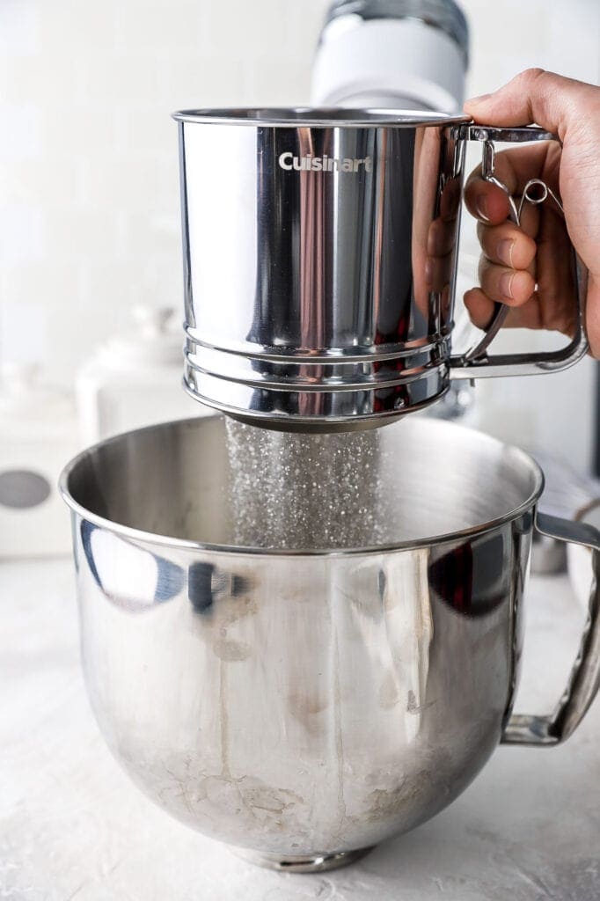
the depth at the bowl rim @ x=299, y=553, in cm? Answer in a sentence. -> From the viewpoint of this photo, the bowl rim @ x=299, y=553 is 66.8 centimetres away.
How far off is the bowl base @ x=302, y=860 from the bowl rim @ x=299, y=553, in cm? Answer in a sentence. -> A string stretched from the bowl rim @ x=299, y=553 to the bowl base @ x=302, y=860 would measure 20.5 centimetres.
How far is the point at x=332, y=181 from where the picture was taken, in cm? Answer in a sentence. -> The depth of the point at x=332, y=181 is 65.9 centimetres.
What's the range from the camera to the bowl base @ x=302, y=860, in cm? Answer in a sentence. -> Relative to the camera, the bowl base @ x=302, y=860 sits at a depth of 78.7 centimetres.
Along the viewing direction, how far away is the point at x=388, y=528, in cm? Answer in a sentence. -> The range from the camera to the point at x=388, y=528 is 89.6 centimetres.
